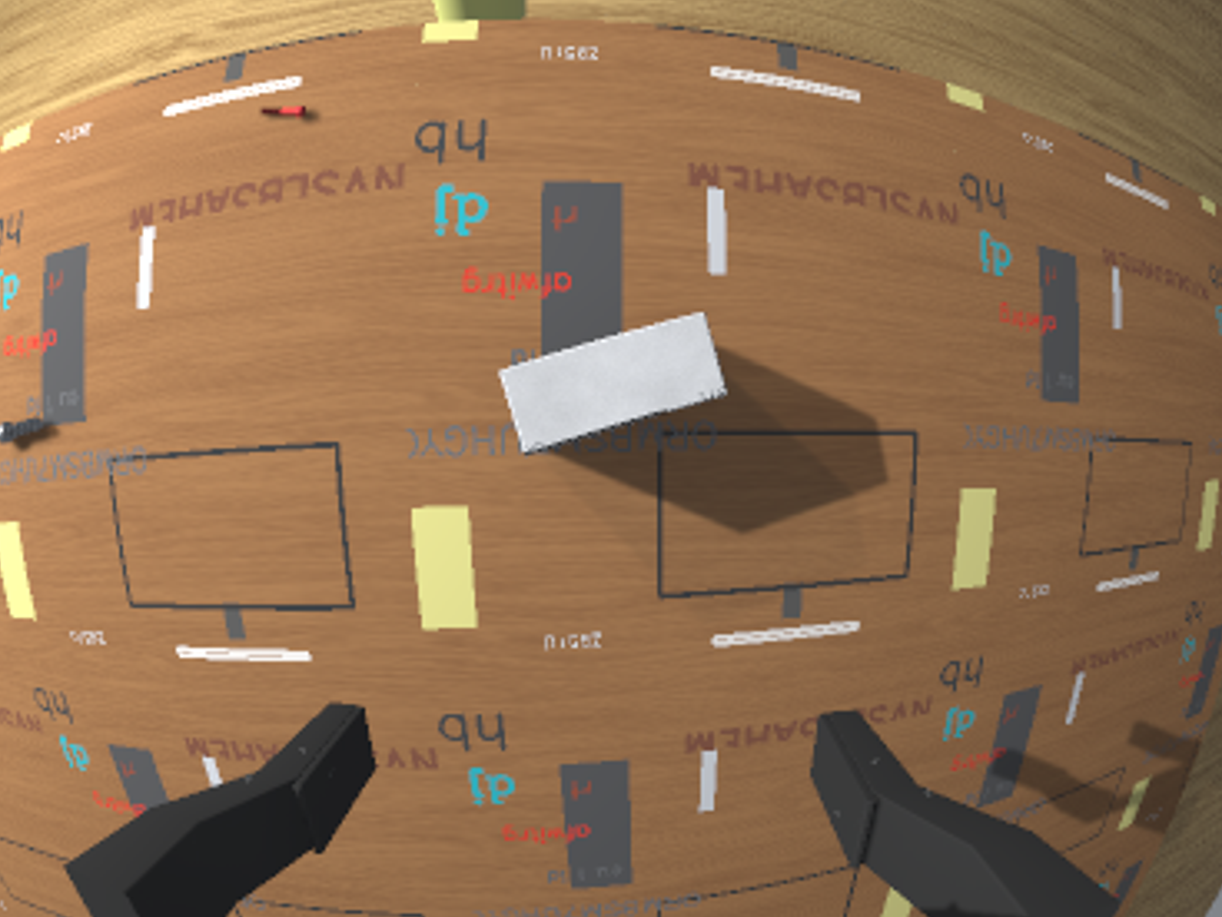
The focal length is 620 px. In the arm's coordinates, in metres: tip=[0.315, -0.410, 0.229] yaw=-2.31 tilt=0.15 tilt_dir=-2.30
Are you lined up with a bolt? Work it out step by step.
Bolt: pixel (18, 430)
Where the gripper would land: (558, 545)
Gap right in the picture ≈ -0.325 m
Gap up in the picture ≈ 0.073 m
Picture right, in the arm's axes = (cos(yaw), sin(yaw)) = (cos(-2.31), sin(-2.31)) = (-0.674, -0.739)
Picture up, in the arm's axes = (-sin(yaw), cos(yaw)) = (0.739, -0.674)
Move = gap right × picture right + gap up × picture up = -0.325 × (-0.674, -0.739) + 0.073 × (0.739, -0.674) = (0.273, 0.191) m
Target = tip + move = (0.315, -0.410) + (0.273, 0.191) = (0.588, -0.219) m
Distance to move = √(0.273² + 0.191²) = 0.333 m
Lined up (within 0.02 m)? 0.333 ≥ 0.02, so no
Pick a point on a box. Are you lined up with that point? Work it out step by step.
Box: pixel (612, 383)
Where the gripper would land: (558, 545)
Gap right in the picture ≈ 0.020 m
Gap up in the picture ≈ 0.078 m
Picture right, in the arm's axes = (cos(yaw), sin(yaw)) = (cos(-2.31), sin(-2.31)) = (-0.674, -0.739)
Picture up, in the arm's axes = (-sin(yaw), cos(yaw)) = (0.739, -0.674)
Move = gap right × picture right + gap up × picture up = 0.020 × (-0.674, -0.739) + 0.078 × (0.739, -0.674) = (0.044, -0.067) m
Target = tip + move = (0.315, -0.410) + (0.044, -0.067) = (0.359, -0.477) m
Distance to move = √(0.044² + (-0.067)²) = 0.080 m
Lined up (within 0.02 m)? 0.080 ≥ 0.02, so no
